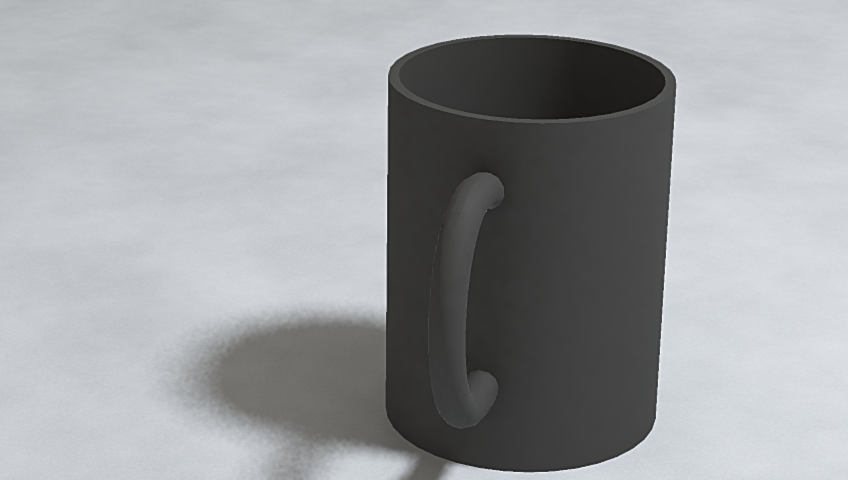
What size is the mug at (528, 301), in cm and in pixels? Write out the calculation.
Real size ≈ 13.1 cm
Endpoints: (526, 471), (532, 35)
Apparent size = sqrt((532 - 526)^2 + (471 - 35)^2) = 436 px
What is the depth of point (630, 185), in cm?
57.1
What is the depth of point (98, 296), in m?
0.704
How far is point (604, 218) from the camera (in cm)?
57.0
